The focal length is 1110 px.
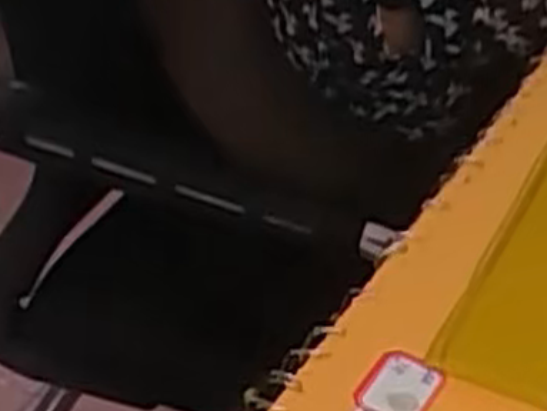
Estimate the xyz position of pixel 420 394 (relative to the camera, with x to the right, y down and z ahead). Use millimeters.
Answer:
(41, 53, 308)

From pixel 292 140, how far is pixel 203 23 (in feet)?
0.821

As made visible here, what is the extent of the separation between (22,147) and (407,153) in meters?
0.259

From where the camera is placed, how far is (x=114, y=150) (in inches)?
28.00

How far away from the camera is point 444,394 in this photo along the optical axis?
0.308 meters

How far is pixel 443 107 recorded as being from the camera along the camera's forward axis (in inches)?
23.99

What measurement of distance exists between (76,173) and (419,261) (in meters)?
0.421

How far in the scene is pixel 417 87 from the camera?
0.594 m

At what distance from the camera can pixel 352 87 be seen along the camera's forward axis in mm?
613

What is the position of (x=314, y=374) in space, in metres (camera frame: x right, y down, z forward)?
(0.012, 0.048, 0.311)

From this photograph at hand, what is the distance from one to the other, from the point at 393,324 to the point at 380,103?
0.300 m

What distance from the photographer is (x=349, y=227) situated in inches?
27.15

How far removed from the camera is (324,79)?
0.627 meters

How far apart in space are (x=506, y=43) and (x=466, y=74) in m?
0.026

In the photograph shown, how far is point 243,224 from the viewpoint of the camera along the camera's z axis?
2.300 ft

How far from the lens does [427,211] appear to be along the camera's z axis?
380 mm

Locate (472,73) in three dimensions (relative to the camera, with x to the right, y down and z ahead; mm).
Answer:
(105, -70, 592)

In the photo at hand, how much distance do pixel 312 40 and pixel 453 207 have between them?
249 millimetres
